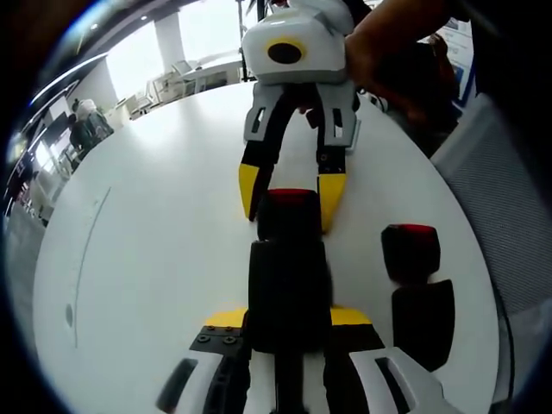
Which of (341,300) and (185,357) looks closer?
(185,357)

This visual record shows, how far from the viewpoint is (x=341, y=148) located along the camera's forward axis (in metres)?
0.13

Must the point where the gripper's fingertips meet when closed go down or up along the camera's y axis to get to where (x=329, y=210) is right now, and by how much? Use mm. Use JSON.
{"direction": "up", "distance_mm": 67}

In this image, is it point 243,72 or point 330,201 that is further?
point 243,72

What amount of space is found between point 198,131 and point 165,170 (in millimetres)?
109

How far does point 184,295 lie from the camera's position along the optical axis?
0.13 m

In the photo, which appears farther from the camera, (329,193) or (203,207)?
(203,207)

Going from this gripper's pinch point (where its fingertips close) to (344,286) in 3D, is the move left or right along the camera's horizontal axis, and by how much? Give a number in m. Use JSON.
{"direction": "right", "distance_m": 0.043}

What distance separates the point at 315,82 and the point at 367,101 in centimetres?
34.0

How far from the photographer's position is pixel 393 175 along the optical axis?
201 mm

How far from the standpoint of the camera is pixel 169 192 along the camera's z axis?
201 mm

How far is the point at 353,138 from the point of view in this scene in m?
0.13

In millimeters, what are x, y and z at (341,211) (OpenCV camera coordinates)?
(54, -9, 173)

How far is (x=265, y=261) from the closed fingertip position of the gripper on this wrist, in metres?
0.04

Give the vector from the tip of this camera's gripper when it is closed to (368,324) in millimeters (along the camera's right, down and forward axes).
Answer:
(38, -6, -40)

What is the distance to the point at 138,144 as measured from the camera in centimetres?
30.8

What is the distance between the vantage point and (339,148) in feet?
0.42

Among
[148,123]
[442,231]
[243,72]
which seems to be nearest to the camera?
[442,231]

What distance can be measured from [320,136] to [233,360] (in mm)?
157

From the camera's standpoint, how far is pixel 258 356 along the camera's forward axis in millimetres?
107

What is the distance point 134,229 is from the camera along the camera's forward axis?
0.17 metres

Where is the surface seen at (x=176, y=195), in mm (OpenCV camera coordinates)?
(-137, -31, 197)

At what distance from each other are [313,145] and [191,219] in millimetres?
181

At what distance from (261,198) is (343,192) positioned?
3.57 inches

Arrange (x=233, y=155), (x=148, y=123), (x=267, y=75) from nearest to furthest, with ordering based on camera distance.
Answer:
(x=267, y=75) → (x=233, y=155) → (x=148, y=123)

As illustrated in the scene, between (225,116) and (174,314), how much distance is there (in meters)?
0.35

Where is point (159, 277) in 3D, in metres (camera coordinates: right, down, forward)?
(-0.122, 0.055, 0.141)
